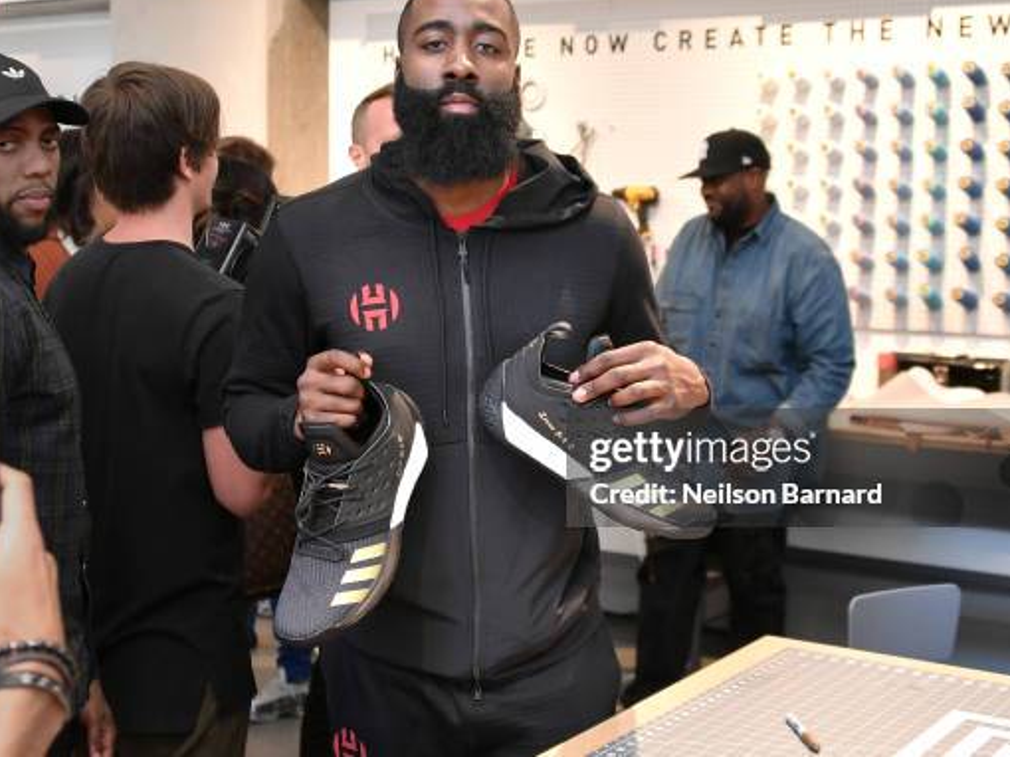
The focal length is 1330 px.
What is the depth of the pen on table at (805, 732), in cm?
193.3
